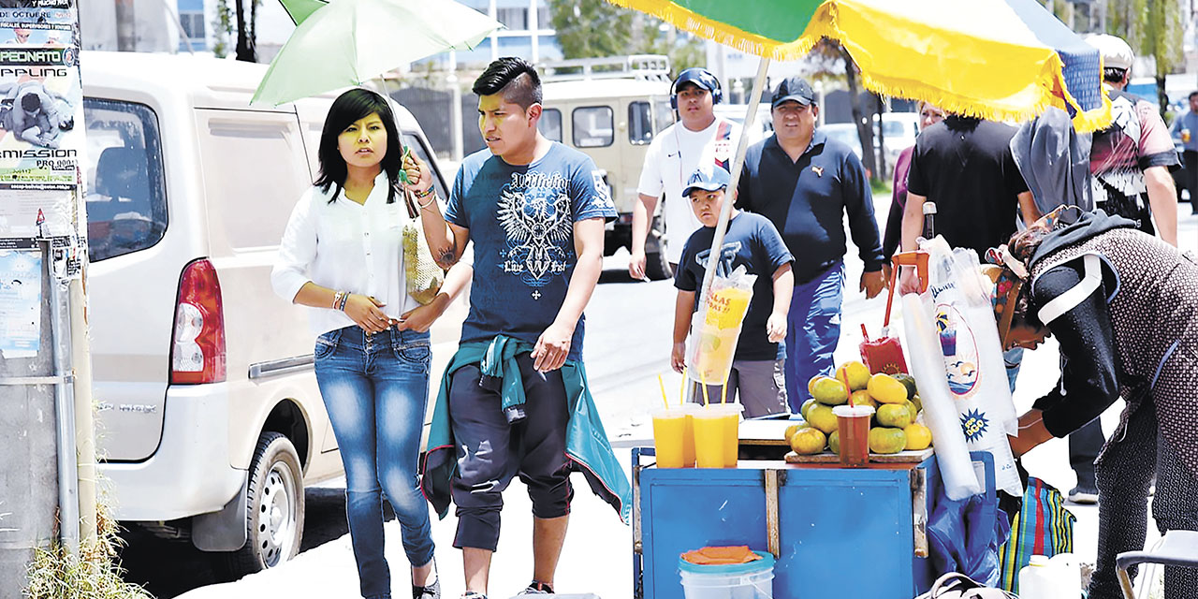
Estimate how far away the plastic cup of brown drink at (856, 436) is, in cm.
803.9
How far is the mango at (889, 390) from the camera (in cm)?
832.0
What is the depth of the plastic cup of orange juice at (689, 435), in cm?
846.9
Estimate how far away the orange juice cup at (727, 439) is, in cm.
835.9
